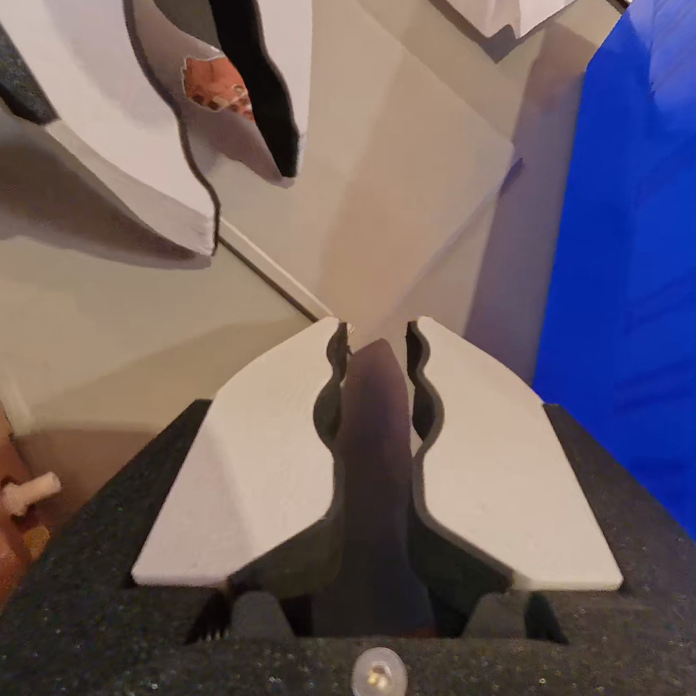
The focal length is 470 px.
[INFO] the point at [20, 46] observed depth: 88 millimeters
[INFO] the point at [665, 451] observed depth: 93 millimeters
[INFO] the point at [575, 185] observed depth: 194 millimeters
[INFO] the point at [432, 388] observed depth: 97 millimeters
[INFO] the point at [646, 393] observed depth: 104 millimeters
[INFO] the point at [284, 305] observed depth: 160 millimeters
